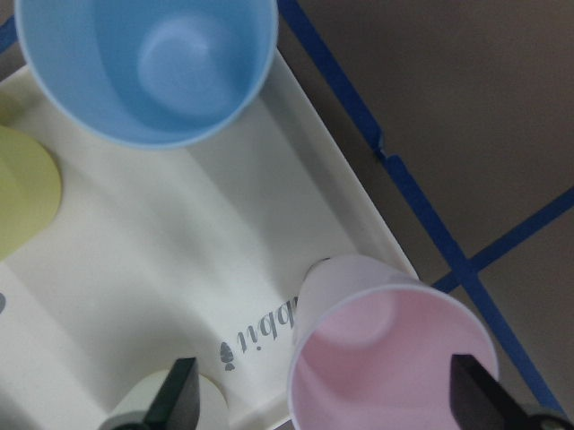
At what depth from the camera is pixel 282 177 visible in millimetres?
217

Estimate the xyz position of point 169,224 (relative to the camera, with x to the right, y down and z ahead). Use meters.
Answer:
(-0.063, 0.004, 0.217)

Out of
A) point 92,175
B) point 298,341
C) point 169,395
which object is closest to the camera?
point 169,395

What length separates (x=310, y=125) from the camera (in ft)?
0.697

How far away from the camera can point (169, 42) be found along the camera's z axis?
0.198 meters

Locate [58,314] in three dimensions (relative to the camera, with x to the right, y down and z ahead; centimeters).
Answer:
(-12.3, 5.2, 22.2)

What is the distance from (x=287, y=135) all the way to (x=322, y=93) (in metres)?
0.028

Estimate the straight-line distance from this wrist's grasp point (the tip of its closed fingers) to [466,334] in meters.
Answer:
0.057

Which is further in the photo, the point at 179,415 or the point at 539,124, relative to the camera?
the point at 539,124

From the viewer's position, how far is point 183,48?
199 mm

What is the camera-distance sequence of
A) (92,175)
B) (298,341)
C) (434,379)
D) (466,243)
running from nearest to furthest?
1. (298,341)
2. (434,379)
3. (92,175)
4. (466,243)

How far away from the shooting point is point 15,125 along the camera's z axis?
0.203 meters

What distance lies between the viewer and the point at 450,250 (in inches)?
9.13

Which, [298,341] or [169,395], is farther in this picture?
[298,341]

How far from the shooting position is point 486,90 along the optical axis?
219 mm

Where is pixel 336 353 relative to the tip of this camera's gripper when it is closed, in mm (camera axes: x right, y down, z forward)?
(14, 18, 70)

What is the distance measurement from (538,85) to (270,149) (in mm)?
147

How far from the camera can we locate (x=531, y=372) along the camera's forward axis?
248 millimetres

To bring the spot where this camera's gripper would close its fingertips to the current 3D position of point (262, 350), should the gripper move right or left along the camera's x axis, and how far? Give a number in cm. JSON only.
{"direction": "left", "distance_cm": 2.8}

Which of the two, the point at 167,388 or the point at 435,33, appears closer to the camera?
the point at 167,388

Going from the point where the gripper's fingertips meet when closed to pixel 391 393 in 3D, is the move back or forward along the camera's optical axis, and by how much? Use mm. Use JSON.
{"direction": "forward", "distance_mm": 32}

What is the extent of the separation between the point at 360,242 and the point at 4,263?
0.187 m

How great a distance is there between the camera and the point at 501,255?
0.770 feet

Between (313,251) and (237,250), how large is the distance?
0.134 feet

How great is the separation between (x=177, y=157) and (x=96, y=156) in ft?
0.130

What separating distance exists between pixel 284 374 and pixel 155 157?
0.138 meters

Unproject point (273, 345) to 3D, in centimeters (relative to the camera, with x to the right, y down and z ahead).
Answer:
(-0.9, 7.2, 23.2)
